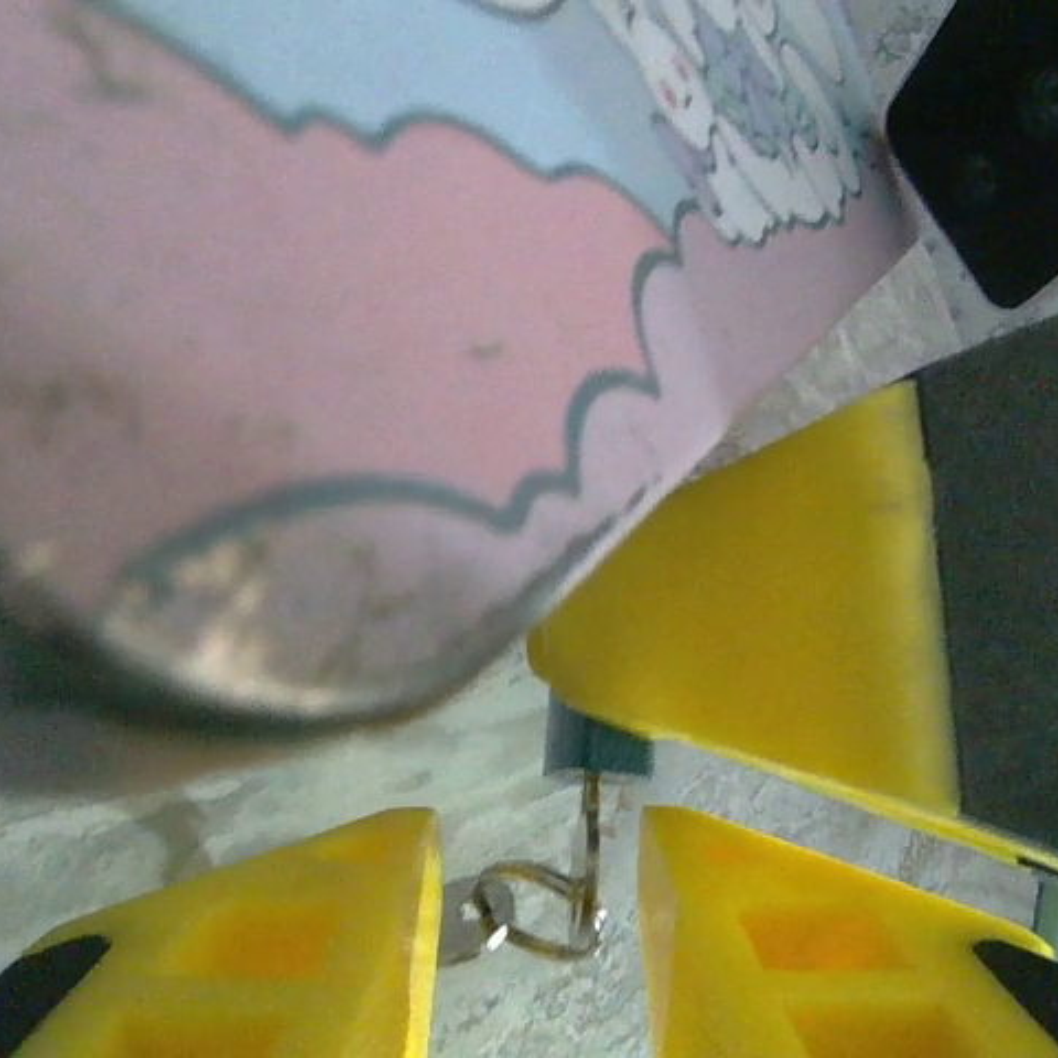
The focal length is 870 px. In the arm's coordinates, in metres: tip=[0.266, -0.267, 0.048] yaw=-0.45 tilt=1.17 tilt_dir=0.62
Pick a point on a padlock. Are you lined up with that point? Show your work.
Padlock: pixel (594, 746)
Going straight down, the gripper lands at: (538, 855)
Gap right in the picture ≈ -0.004 m
Gap up in the picture ≈ 0.009 m
Picture right, in the arm's axes = (cos(yaw), sin(yaw)) = (cos(-0.45), sin(-0.45)) = (0.900, -0.435)
Picture up, in the arm's axes = (-sin(yaw), cos(yaw)) = (0.435, 0.900)
Move = gap right × picture right + gap up × picture up = -0.004 × (0.900, -0.435) + 0.009 × (0.435, 0.900) = (0.000, 0.010) m
New position = tip + move = (0.266, -0.267) + (0.000, 0.010) = (0.266, -0.257) m
Length of the move = √(0.000² + 0.010²) = 0.010 m
Lined up (within 0.02 m)? 0.010 < 0.02, so yes
